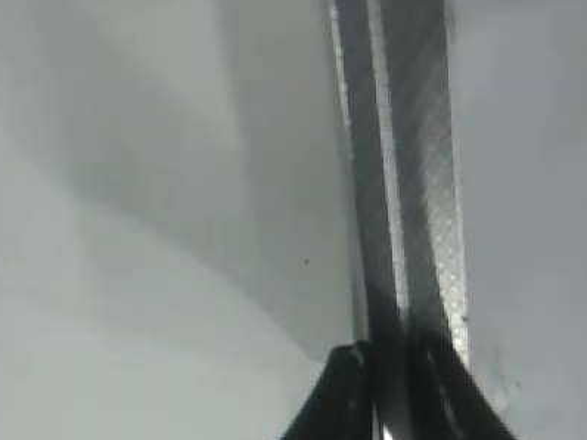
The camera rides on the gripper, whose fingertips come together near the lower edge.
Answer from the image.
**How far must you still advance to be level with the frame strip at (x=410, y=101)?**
1.7 centimeters

